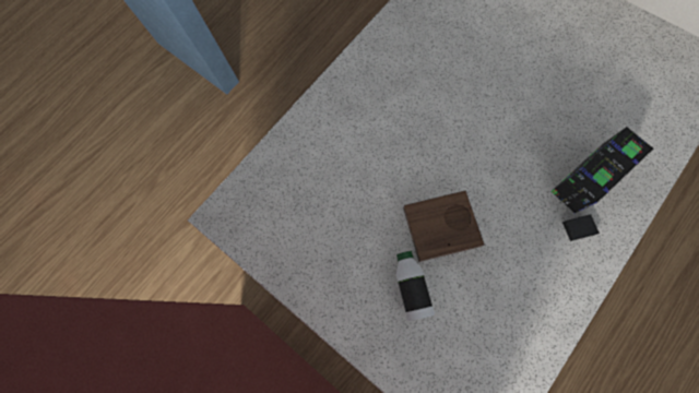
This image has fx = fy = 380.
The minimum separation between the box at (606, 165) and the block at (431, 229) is 0.167 m.
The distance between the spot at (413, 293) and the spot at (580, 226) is 0.344 m.
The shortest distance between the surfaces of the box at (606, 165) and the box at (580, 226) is 0.010 m.
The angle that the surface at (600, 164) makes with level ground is 0°.
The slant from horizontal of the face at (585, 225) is 0°.
